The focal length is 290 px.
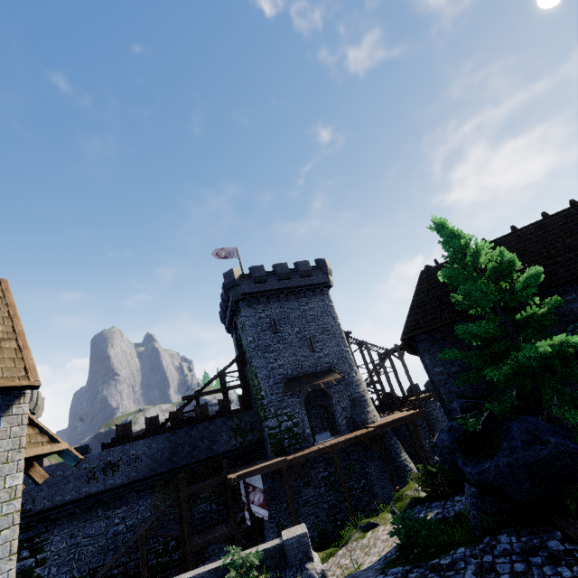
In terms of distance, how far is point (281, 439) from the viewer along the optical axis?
2367cm

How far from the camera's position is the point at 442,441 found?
9297mm

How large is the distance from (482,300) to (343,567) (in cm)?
1319

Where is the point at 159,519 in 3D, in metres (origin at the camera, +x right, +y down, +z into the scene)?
(-9.42, 16.78, 21.02)

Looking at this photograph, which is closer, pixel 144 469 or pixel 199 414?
pixel 144 469

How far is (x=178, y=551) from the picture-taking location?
2056 centimetres

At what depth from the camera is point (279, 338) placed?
2756 centimetres

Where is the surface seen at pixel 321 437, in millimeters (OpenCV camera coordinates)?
(3115, 14040, 27312)

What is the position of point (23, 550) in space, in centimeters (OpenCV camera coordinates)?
(-1680, 1651, 1825)

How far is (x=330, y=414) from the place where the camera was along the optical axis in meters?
26.2

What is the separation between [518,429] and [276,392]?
63.6 ft

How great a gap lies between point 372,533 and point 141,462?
667 inches

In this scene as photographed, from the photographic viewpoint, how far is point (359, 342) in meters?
35.5

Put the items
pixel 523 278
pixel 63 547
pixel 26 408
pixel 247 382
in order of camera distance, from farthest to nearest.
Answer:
pixel 247 382 > pixel 63 547 > pixel 523 278 > pixel 26 408

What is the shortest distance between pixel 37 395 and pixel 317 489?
1006 inches

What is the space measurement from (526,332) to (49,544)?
1150 inches

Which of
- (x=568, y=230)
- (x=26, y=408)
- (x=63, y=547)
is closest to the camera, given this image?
(x=26, y=408)

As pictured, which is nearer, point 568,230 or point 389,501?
point 568,230

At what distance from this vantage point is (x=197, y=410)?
83.5ft

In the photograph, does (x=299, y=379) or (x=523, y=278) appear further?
(x=299, y=379)

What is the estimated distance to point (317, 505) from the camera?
70.4 ft

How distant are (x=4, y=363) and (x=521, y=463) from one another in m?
12.2

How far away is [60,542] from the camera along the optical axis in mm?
18922
